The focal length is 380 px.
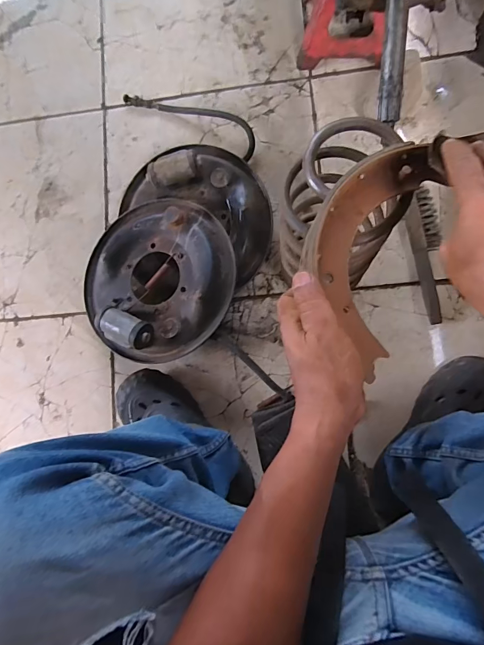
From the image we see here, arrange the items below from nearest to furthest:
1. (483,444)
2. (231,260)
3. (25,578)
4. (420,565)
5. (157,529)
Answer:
(25,578) → (157,529) → (420,565) → (483,444) → (231,260)

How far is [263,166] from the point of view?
0.699m

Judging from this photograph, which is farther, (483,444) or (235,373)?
(235,373)

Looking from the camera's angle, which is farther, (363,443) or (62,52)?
(62,52)

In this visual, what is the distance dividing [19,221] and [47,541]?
2.303 feet

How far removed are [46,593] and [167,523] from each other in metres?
0.088

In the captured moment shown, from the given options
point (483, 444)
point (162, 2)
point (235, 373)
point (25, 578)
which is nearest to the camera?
point (25, 578)

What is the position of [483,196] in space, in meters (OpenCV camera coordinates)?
(0.170, -0.089, 0.267)

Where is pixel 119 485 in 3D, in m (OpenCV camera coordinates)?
(-0.092, 0.123, 0.293)

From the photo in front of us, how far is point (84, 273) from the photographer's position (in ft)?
2.333

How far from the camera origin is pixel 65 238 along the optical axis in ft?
2.444

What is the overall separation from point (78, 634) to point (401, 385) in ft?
1.830

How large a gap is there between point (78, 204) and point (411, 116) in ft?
2.080

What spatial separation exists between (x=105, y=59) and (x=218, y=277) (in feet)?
1.767

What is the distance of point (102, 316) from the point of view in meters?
0.607

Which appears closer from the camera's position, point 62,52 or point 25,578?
point 25,578

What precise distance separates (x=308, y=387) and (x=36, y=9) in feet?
3.204

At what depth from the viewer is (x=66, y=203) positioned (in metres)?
0.747

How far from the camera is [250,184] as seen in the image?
65.9 centimetres

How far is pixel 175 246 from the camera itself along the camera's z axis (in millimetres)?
638

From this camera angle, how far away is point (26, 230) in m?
0.766

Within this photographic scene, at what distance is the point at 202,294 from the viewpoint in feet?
1.941

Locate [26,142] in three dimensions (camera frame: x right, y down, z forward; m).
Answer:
(-0.420, -0.352, 0.755)
